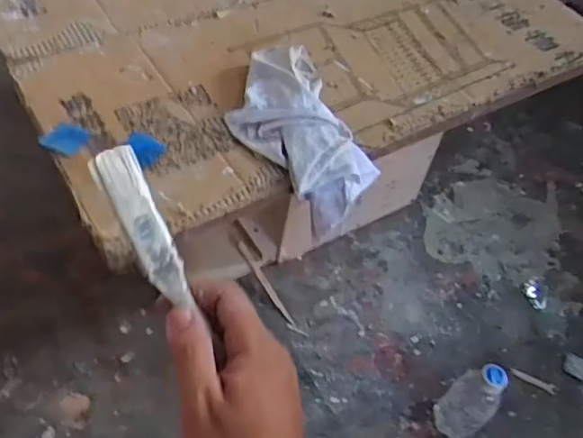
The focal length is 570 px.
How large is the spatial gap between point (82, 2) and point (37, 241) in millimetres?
414

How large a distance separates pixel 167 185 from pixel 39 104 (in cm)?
17.1

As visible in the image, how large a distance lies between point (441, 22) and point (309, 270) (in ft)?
1.450

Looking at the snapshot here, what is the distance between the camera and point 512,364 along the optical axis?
89.7 cm

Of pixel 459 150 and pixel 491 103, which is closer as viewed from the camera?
pixel 491 103

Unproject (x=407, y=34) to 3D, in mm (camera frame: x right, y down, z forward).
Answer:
(144, -230, 714)

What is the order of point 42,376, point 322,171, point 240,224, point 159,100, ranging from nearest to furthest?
point 322,171 < point 159,100 < point 42,376 < point 240,224

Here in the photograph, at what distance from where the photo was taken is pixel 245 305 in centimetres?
36.4

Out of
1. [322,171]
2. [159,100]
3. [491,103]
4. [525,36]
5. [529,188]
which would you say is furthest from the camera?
[529,188]

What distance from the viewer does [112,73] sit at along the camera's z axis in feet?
1.976

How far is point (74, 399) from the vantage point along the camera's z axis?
791 millimetres

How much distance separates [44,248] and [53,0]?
0.406 meters

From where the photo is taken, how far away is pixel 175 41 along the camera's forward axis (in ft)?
2.131

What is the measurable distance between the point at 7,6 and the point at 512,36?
2.019 ft

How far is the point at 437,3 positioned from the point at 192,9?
325 millimetres

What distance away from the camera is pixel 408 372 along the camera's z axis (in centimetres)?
86.5

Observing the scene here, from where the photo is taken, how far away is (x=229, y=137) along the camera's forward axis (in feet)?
1.854

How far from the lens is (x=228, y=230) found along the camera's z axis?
94.4 cm

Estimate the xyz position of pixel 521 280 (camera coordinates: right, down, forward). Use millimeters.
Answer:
(401, 107, 997)

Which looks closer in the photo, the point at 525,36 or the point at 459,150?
the point at 525,36

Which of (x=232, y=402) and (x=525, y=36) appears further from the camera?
(x=525, y=36)

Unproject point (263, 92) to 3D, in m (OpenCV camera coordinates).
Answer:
(-0.028, -0.126, 0.570)

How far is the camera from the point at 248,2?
2.373 ft
